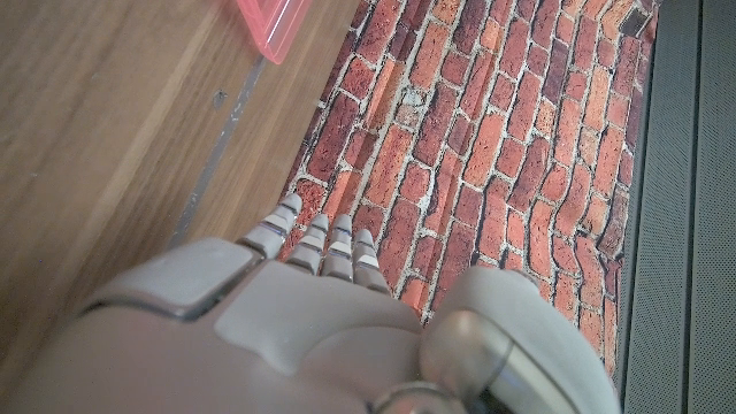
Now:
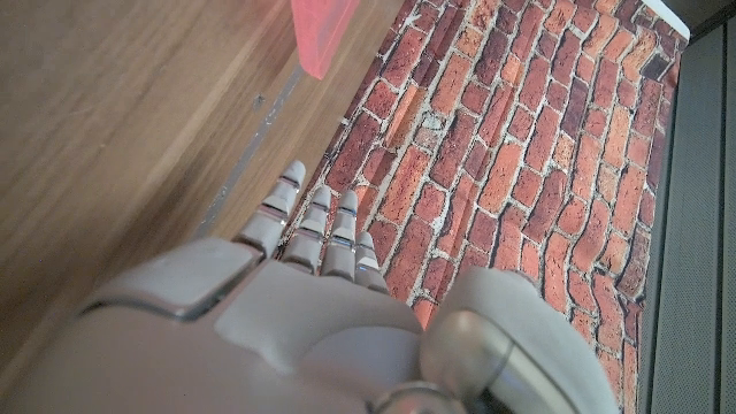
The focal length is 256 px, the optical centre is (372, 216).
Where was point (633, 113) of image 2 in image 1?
[612, 72]
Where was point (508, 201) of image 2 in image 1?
[493, 174]
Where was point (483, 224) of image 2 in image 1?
[469, 199]
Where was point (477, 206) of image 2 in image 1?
[462, 181]
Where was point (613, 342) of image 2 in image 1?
[594, 299]
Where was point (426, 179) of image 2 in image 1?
[409, 159]
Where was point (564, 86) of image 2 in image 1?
[544, 49]
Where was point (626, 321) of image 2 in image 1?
[606, 278]
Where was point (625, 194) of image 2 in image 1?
[605, 157]
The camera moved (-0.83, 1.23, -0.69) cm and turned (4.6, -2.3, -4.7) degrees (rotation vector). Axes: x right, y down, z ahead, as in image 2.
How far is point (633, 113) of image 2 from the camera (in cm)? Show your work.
In image 1: (612, 72)
Lens distortion: small, but non-square pixels can throw off triangulation
Depth by eye ≈ 73.3 cm
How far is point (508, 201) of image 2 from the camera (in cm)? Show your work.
In image 1: (493, 174)
Lens distortion: small
Corrected for the turn = (493, 174) rotated by (-4.6, 2.3, 4.7) degrees = (507, 205)
Parallax in y = 205 − 201 = 4 px, too small to triangulate
Depth by eye ≈ 61.8 cm
